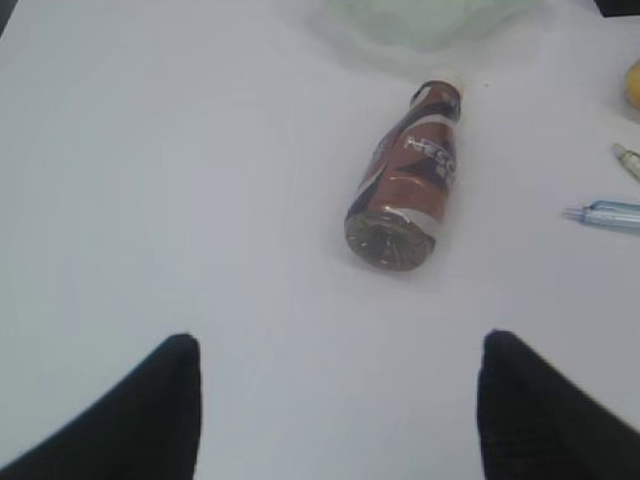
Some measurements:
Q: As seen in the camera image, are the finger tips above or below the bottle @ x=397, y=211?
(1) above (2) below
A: 2
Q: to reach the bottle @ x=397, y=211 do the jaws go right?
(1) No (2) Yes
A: 2
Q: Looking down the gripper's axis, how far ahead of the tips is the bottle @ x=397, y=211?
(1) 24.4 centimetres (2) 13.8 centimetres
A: 1
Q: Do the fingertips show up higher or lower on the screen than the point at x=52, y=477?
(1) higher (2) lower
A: 1
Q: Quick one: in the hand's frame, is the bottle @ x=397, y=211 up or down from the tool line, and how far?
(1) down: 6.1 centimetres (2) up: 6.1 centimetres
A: 1
